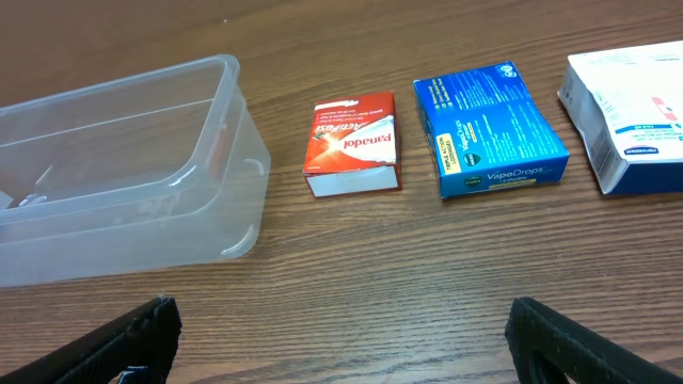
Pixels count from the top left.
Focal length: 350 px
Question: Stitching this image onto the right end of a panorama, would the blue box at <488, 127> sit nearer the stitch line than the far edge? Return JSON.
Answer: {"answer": "no"}

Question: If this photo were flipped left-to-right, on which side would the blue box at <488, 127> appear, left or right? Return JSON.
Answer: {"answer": "left"}

